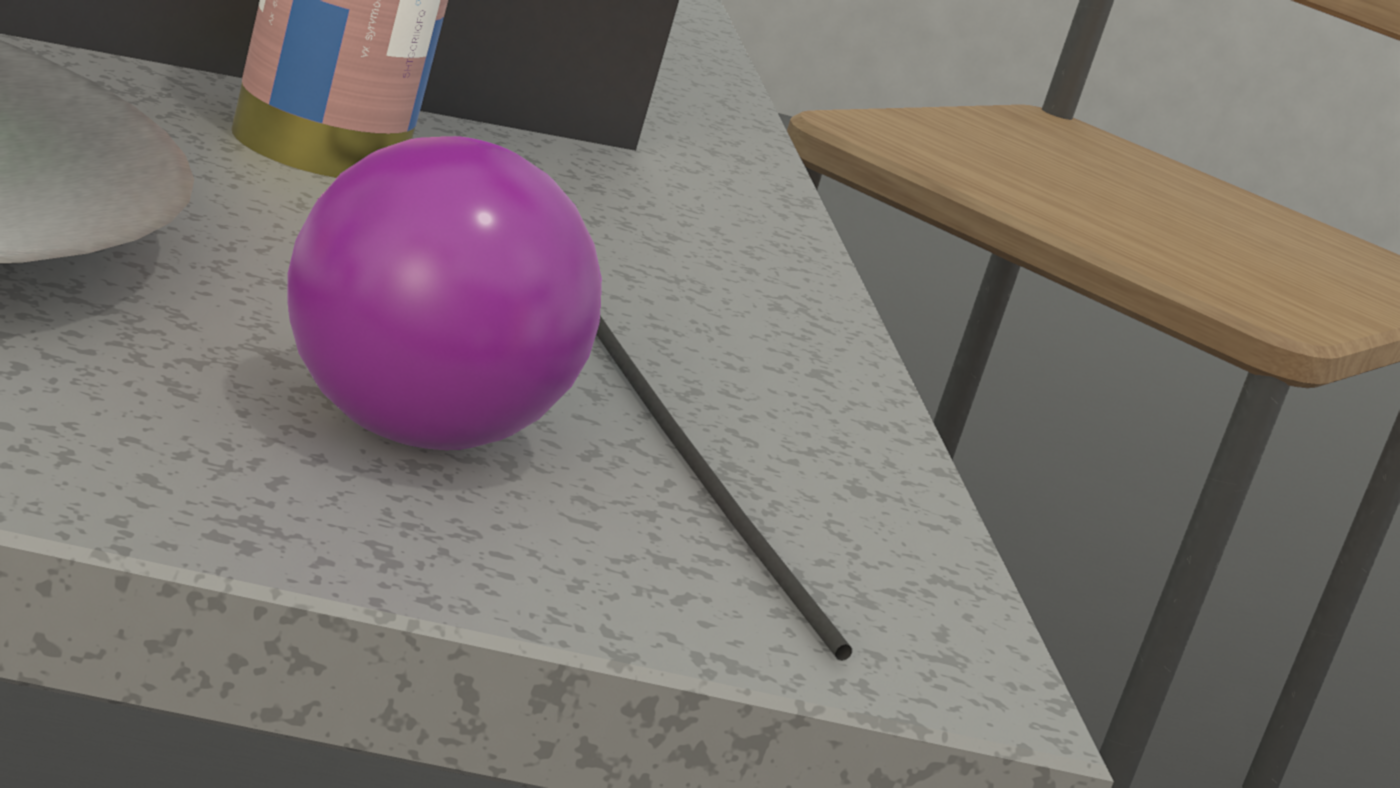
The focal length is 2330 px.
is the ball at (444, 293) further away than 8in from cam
yes

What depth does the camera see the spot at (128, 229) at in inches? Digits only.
20.4

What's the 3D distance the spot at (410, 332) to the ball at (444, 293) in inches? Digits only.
0.4

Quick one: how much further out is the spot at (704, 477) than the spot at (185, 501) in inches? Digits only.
3.2

